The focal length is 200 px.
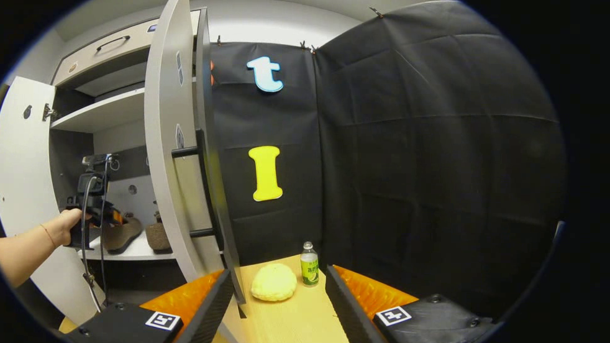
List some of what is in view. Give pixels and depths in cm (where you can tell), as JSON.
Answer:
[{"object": "cabinet", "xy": [107, 87]}, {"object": "wooden floor", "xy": [284, 333], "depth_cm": 43.7}, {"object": "small bottle", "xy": [309, 265], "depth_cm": 66.0}]

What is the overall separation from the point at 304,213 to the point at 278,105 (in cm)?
74.8

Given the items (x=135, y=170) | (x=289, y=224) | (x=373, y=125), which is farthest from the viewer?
(x=289, y=224)

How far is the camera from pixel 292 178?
1.151 meters

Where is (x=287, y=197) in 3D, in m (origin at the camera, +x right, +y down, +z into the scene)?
(-0.101, 0.169, 1.139)

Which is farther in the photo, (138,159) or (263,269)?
(263,269)

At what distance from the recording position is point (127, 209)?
531 millimetres

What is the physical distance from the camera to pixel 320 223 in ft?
4.184

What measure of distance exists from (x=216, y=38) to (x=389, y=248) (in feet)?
5.337

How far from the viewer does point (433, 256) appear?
2.013 feet

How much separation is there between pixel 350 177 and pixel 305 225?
455mm

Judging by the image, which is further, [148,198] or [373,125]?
[373,125]

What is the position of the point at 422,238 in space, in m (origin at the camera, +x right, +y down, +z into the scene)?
(0.496, 0.293, 0.672)

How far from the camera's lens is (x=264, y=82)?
1.025 m

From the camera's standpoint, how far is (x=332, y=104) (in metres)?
1.094

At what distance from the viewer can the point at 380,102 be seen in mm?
795

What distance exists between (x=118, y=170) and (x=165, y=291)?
540 millimetres

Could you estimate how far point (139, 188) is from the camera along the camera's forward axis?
556mm
